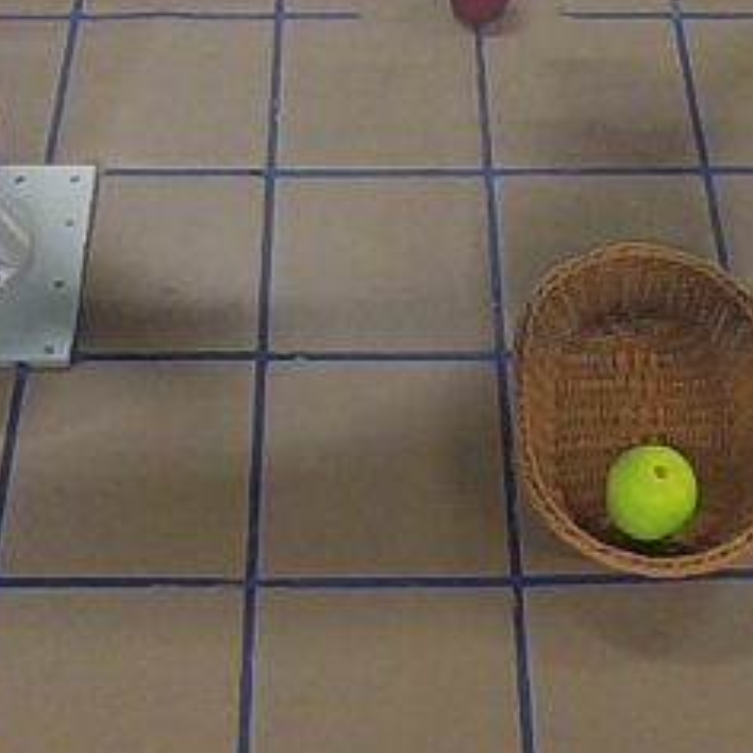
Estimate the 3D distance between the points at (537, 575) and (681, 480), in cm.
15.5
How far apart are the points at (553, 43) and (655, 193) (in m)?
0.258
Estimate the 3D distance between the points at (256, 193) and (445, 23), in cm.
33.7
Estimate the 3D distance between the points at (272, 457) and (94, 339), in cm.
23.0
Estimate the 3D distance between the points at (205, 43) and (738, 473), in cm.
79.5
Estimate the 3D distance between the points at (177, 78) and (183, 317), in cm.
33.6
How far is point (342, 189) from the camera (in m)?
1.290
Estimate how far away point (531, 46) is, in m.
1.416
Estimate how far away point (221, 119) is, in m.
1.341
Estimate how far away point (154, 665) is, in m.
1.025
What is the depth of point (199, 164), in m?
1.305
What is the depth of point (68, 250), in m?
1.232
